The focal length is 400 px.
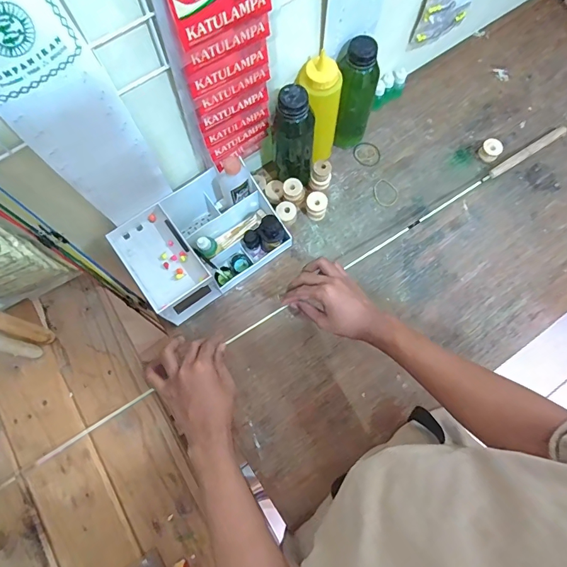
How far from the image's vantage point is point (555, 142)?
0.707m

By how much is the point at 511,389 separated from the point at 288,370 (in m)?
0.301

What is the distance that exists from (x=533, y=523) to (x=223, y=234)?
1.773 ft

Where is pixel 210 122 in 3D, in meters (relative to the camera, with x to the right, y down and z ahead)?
(-0.092, -0.202, 0.496)

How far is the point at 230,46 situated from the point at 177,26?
0.208ft

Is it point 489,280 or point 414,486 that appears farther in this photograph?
point 489,280

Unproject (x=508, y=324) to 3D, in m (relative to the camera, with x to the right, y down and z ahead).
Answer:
(0.356, 0.065, 0.625)

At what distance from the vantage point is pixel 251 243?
1.993 feet

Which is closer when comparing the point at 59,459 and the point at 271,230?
the point at 59,459

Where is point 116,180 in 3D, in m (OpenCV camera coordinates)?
(-0.198, -0.122, 0.469)

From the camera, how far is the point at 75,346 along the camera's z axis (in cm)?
54.1

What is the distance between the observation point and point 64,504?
1.586ft

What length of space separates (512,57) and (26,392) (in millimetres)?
992

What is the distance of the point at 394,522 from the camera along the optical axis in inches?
12.74

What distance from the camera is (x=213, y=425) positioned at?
1.467 ft

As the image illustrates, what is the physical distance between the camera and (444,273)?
0.650 meters

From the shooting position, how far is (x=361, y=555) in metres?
0.314

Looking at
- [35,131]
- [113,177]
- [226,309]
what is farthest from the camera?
[226,309]

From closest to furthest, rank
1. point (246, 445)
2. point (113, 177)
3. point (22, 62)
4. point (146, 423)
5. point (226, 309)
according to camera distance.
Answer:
point (22, 62)
point (113, 177)
point (146, 423)
point (246, 445)
point (226, 309)

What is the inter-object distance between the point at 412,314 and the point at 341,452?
23.8 cm

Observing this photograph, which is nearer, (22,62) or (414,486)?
(22,62)

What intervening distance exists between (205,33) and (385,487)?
45.9 centimetres

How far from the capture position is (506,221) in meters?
0.675
